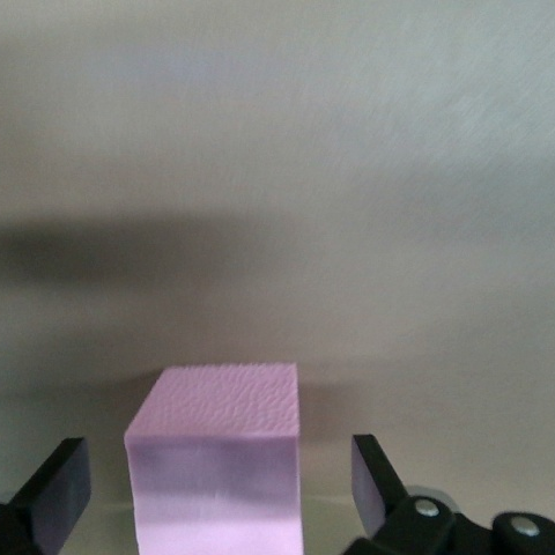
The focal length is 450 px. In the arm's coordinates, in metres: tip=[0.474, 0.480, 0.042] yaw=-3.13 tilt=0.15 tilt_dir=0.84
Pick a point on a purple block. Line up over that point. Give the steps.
Purple block: pixel (211, 438)
Where the gripper would land: (222, 442)
Error right in the image ≈ 0.000 m
Error up in the image ≈ 0.015 m
Image right, in the arm's axes = (cos(yaw), sin(yaw)) = (cos(-3.13), sin(-3.13)) = (-1.000, -0.012)
Image up, in the arm's axes = (-sin(yaw), cos(yaw)) = (0.012, -1.000)
Move = error right * image right + error up * image up = 0.000 * (-1.000, -0.012) + 0.015 * (0.012, -1.000) = (0.000, -0.015) m
New position = tip + move = (0.474, 0.480) + (0.000, -0.015) = (0.474, 0.465) m
Distance to move = sqrt(0.000^2 + (-0.015)^2) = 0.015 m
Lined up before the move (within 0.02 m)? 0.015 < 0.02, so yes
